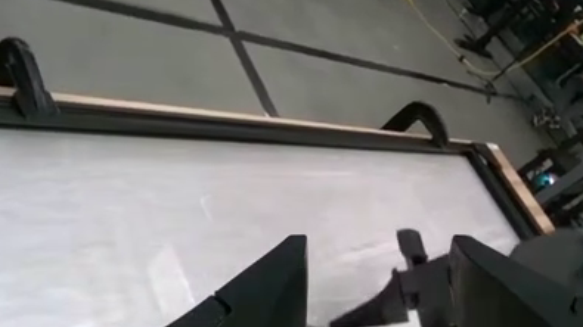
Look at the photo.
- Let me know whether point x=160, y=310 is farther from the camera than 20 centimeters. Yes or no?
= yes
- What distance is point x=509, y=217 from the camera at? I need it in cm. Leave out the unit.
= 80.0
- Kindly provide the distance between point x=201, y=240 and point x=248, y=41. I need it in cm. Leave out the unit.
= 209.3
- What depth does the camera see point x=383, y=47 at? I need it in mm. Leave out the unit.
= 3366
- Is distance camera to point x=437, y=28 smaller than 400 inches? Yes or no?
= yes
